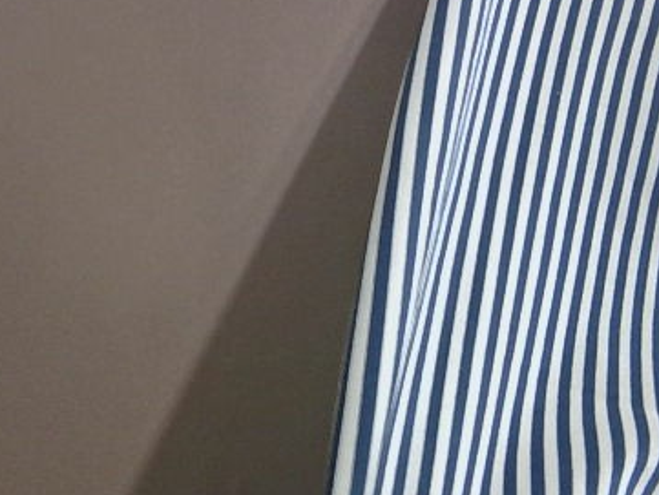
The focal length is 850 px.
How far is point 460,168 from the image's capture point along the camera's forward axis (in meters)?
0.241

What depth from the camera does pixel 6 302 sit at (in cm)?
21.1

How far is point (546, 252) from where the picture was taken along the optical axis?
0.802 feet

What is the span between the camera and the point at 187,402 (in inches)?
8.57

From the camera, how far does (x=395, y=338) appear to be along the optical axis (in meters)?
0.223

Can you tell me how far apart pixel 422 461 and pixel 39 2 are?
0.524 ft

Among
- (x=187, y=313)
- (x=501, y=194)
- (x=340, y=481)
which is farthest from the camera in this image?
(x=501, y=194)

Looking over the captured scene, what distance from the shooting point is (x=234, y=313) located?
0.224 metres

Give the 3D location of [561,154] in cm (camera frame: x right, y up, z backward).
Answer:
(6.6, 2.6, -25.1)

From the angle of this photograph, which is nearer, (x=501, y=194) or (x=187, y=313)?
(x=187, y=313)

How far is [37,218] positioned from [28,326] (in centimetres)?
2.8

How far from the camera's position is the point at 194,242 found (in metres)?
0.225

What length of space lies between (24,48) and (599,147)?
164 millimetres

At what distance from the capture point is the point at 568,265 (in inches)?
9.67

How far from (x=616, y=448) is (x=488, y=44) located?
0.117m

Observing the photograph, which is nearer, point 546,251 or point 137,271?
point 137,271

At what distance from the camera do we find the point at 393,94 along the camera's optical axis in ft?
0.803

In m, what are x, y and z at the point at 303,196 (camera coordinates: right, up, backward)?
(-0.007, 0.014, -0.234)

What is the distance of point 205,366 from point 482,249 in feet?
0.271

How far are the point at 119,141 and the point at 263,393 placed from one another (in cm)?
7.7

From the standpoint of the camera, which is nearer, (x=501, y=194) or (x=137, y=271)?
(x=137, y=271)

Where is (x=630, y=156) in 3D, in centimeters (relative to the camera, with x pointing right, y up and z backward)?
(8.7, 2.6, -25.6)

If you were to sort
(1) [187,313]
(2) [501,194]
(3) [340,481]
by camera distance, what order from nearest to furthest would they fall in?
(3) [340,481] → (1) [187,313] → (2) [501,194]
